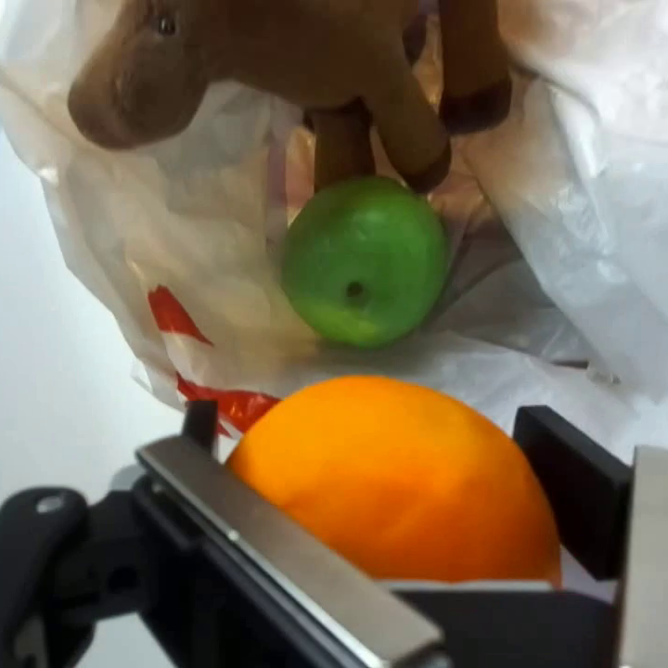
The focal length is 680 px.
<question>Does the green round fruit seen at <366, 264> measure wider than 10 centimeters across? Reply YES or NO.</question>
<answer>NO</answer>
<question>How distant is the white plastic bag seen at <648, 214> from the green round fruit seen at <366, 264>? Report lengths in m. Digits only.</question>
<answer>0.106</answer>
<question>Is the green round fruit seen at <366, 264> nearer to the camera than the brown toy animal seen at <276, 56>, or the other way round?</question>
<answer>brown toy animal</answer>
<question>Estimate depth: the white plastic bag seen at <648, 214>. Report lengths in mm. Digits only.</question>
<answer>249</answer>
